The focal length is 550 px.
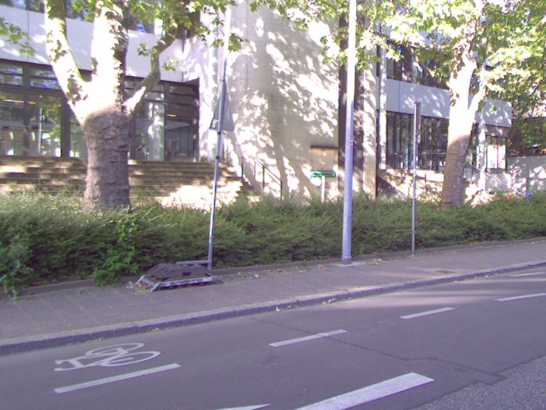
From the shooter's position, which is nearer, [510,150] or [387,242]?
[387,242]

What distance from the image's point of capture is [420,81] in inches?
1214

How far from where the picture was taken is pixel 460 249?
40.4 ft

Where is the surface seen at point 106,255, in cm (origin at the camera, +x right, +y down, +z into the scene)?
(-238, 70, 828)

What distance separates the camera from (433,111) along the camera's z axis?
31.0 meters

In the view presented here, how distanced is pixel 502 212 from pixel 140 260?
10852mm

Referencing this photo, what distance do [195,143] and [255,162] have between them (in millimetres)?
4904

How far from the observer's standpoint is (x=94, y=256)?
8222 millimetres

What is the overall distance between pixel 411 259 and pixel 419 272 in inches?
47.9

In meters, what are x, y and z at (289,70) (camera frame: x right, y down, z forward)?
(0.61, -4.63, 19.52)

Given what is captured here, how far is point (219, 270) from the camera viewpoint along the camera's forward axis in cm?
919

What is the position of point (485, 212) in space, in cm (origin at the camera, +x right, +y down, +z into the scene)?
(543, 19, 1348)

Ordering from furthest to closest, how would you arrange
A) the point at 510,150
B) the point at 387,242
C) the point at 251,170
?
the point at 510,150 > the point at 251,170 > the point at 387,242

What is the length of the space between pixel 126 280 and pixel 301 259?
10.5 feet

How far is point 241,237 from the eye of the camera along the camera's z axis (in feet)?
31.4

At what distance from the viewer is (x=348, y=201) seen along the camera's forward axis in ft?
41.8

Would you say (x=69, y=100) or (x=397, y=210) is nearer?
(x=69, y=100)

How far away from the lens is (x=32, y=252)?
7.89 meters

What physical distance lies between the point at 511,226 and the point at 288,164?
8268 millimetres

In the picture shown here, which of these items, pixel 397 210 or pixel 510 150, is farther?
pixel 510 150

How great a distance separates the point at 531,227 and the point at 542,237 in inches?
18.1

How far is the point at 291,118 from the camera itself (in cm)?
1966

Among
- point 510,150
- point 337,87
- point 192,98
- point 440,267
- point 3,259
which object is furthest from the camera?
point 510,150
